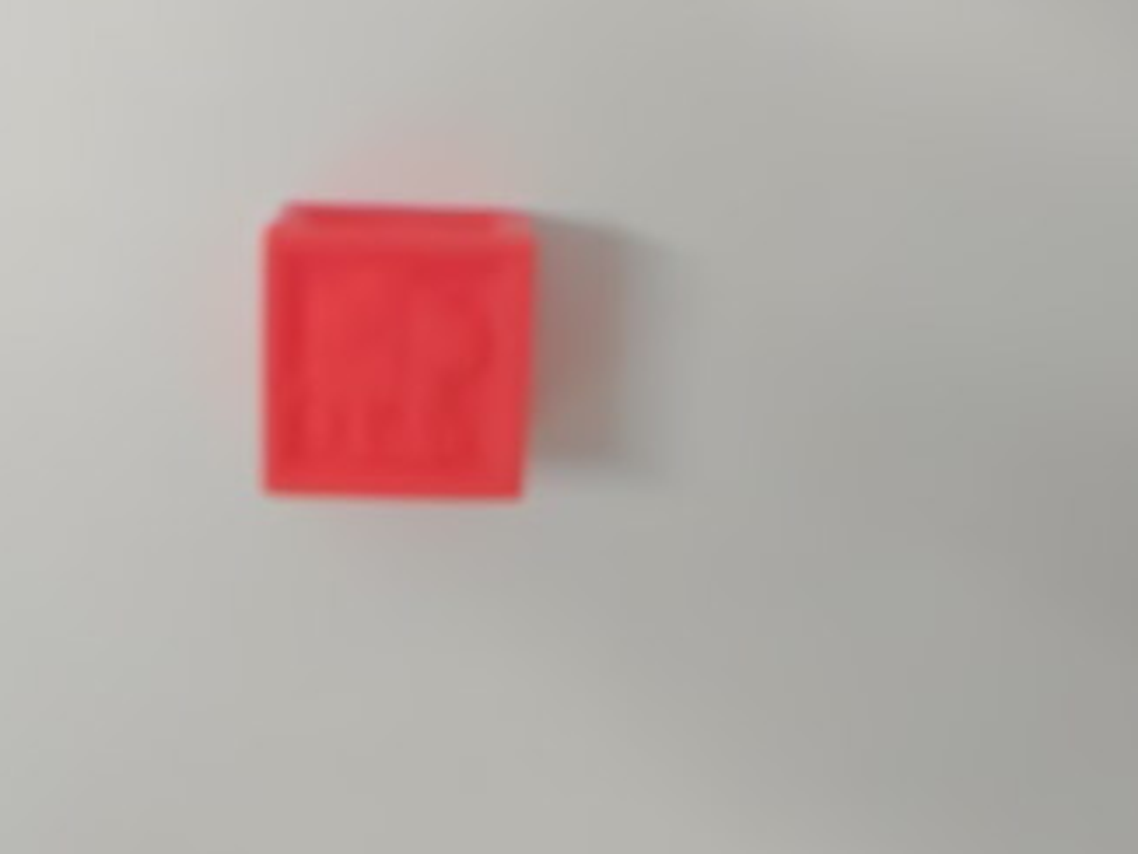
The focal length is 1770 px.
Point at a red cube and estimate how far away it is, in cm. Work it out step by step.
Pixel: (397, 309)
Opposite edges: (267, 351), (530, 351)
Apparent size = 530 - 267 = 263 px
True size ~ 5.3 cm
Distance from the camera = focal length * true size / apparent size = 1770 * 5.3 / 263 = 35.7 cm
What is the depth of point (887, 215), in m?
0.397
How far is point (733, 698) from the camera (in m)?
0.428
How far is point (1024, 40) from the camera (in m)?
0.387
